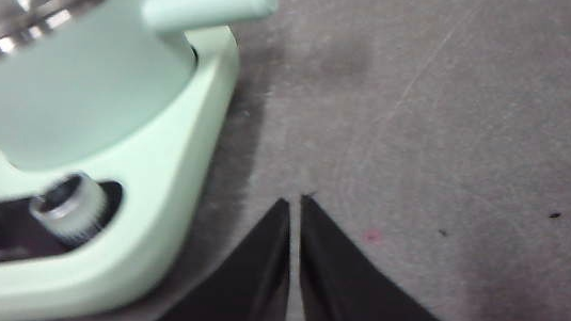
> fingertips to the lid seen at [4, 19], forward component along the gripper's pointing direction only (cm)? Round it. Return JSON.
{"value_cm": 16}
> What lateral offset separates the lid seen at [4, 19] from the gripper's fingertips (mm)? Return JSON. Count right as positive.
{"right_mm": -158}
